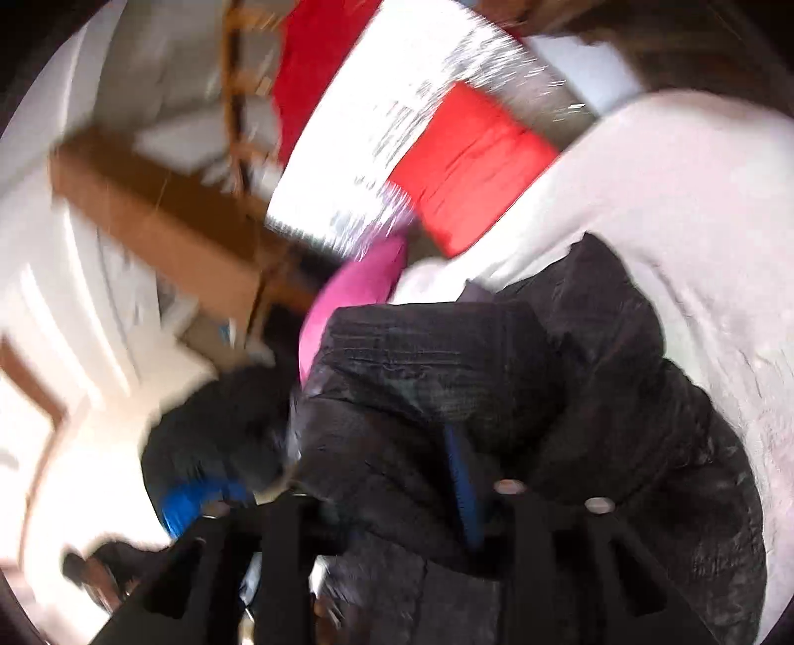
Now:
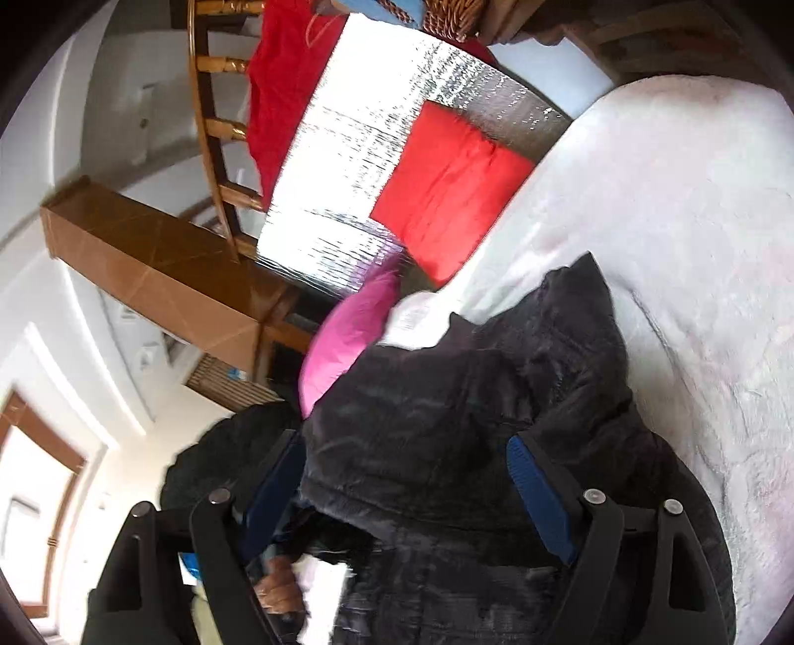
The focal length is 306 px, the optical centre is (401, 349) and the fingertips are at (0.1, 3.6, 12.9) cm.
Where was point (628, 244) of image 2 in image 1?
[649, 230]
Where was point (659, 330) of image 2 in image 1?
[679, 301]
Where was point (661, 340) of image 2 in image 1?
[682, 310]
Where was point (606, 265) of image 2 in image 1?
[628, 245]
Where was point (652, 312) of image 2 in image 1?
[673, 286]
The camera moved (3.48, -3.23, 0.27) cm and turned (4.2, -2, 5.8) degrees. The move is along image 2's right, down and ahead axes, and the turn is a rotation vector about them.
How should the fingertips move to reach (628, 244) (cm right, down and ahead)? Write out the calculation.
Match in image 1: (649, 230)
Lens distortion: too large to triangulate
Depth ≈ 20.7 cm
Right of the camera ≈ 20.4 cm
Down from the camera ≈ -9.4 cm
From the fingertips = (right, down, depth) - fingertips = (20.4, -9.4, 20.7) - (0.1, 3.6, 12.9) = (20.3, -13.0, 7.8) cm
Between the fingers? no
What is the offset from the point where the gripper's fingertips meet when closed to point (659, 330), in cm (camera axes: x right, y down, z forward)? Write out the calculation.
Match in image 1: (679, 301)
Lens distortion: too large to triangulate
Depth ≈ 15.6 cm
Right of the camera ≈ 17.9 cm
Down from the camera ≈ -1.3 cm
From the fingertips = (right, down, depth) - fingertips = (17.9, -1.3, 15.6) - (0.1, 3.6, 12.9) = (17.8, -4.9, 2.7) cm
Between the fingers? no
